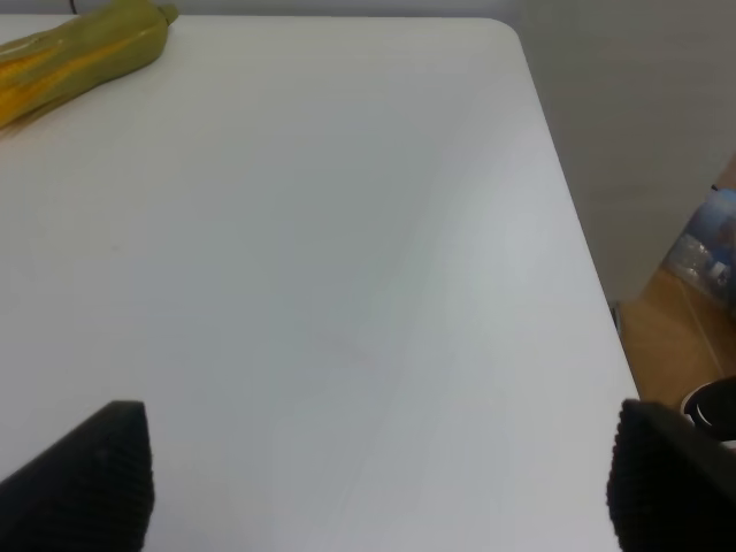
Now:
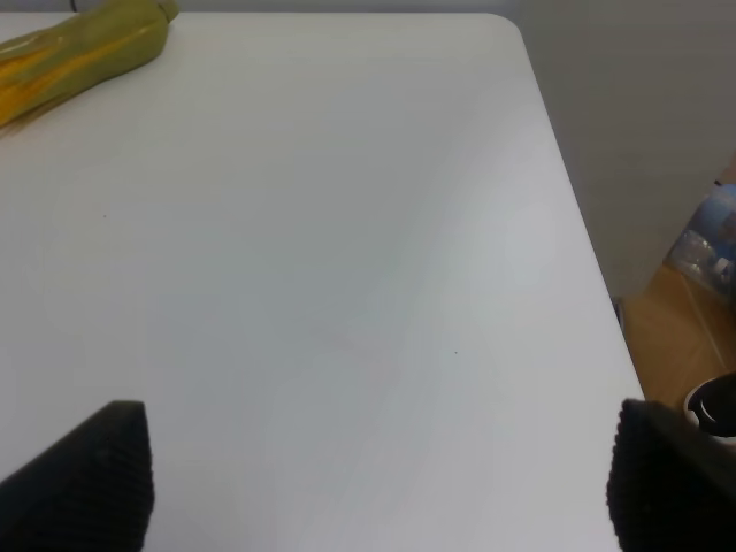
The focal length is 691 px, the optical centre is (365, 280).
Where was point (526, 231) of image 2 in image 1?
[523, 235]
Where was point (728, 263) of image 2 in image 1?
[725, 268]
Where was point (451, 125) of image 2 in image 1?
[449, 129]
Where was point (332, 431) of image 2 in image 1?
[330, 434]
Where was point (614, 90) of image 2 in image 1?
[612, 95]
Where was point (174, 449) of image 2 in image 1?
[171, 451]
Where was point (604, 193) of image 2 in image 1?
[601, 197]
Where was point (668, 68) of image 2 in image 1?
[666, 73]
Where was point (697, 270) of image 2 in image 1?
[694, 275]
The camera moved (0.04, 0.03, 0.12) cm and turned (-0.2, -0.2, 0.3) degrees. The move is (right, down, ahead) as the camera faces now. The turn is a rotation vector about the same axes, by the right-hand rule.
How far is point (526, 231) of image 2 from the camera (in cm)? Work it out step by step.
In image 1: (523, 235)
Lens distortion: small
With the camera's turn undone = (523, 235) rotated by (0.2, 0.2, -0.3) degrees = (525, 232)
Parallax in x = 525 - 526 = -1 px, too small to triangulate
Depth ≈ 44.2 cm
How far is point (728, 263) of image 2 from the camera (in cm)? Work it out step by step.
In image 1: (725, 268)
Lens distortion: small
With the camera's turn undone = (725, 268) rotated by (0.2, 0.2, -0.3) degrees = (728, 264)
Parallax in y = 264 - 263 = 1 px, too small to triangulate
Depth ≈ 152.1 cm
